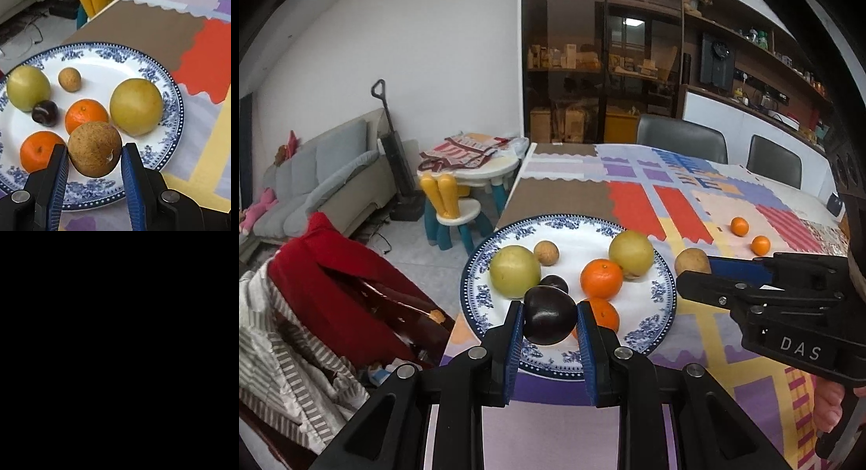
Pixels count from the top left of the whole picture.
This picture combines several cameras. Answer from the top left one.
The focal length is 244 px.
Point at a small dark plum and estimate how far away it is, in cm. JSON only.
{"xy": [45, 112], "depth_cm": 23.3}
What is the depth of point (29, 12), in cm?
215.0
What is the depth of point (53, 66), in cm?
30.8
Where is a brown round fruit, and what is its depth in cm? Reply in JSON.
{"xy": [94, 149], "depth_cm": 11.0}
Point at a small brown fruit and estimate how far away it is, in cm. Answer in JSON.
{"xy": [69, 79], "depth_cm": 26.5}
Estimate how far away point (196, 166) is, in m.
0.192
